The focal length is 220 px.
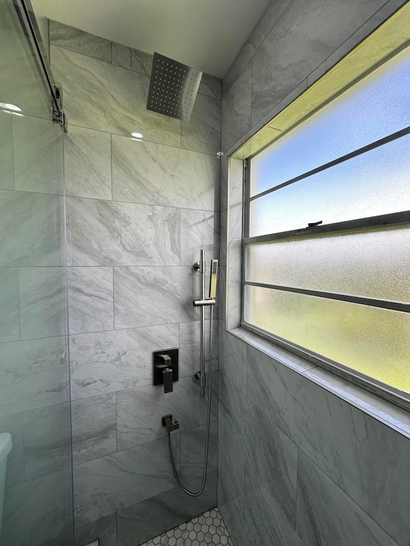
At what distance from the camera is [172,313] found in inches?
50.6

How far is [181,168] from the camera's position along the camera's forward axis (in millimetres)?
1271

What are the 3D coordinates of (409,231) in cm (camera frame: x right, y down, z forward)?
(58, -12, 62)

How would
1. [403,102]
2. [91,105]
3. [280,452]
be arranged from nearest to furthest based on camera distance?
[403,102]
[280,452]
[91,105]

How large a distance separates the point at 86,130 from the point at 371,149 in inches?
48.2

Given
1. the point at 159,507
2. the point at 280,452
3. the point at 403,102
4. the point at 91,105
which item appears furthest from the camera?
the point at 159,507

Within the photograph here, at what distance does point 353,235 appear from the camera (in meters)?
0.77

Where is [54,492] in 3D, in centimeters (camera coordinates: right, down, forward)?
(-63, 91, 90)

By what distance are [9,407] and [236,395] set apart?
3.26ft

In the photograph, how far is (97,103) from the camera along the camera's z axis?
109 cm

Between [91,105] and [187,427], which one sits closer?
[91,105]

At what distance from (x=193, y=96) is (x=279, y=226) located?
775 mm

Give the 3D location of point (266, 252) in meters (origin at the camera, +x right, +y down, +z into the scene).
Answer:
(0.34, -0.11, 1.20)

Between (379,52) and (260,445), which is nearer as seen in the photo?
(379,52)

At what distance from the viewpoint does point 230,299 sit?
1341 millimetres

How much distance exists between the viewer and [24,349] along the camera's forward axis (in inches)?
28.2

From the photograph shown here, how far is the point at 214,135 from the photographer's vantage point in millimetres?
1359

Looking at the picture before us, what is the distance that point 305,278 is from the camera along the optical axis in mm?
954

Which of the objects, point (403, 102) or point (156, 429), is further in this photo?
point (156, 429)

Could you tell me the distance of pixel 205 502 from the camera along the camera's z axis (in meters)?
1.42

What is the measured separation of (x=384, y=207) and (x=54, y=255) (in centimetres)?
126

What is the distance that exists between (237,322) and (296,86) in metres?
1.16

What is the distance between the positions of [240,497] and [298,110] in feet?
6.30
